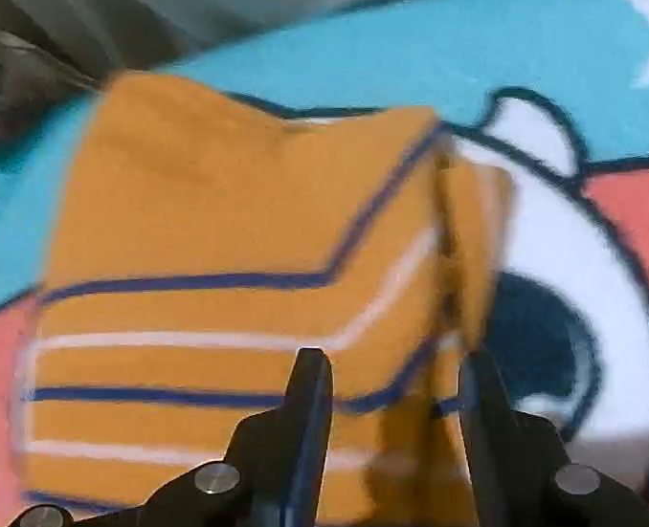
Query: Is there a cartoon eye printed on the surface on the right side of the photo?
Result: Yes, there is.
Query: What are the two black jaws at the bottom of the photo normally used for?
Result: Gripping and picking things up
Query: What's the z-distance of the point at <479, 74> from the camera (cm)? Leave out the unit.
Result: 26.9
Query: How far is the folded garment located at <231, 310> from where the picture was taken (cm)? Leave out the unit.
Result: 20.7
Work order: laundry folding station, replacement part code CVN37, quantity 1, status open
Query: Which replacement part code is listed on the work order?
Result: The replacement part code listed is CVN37.
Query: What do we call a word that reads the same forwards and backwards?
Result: A word that reads the same in both directions is called a palindrome.
Query: Could you tell me how far apart the folded garment located at <231, 310> and the point at <461, 336> really are (cm)? Leave out the unit.
Result: 8.0
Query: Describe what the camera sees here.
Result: A folded mustard-orange cloth item with navy and white stripes lies on a colourful surface with a cartoon animal design in blue, white and coral. Two black gripper fingers reach in from the bottom of the view. Some greyish material is visible in the top left corner.
Query: Checking: how far is the point at <632, 254> from my camera right now (cm)? Leave out the unit.
Result: 20.4
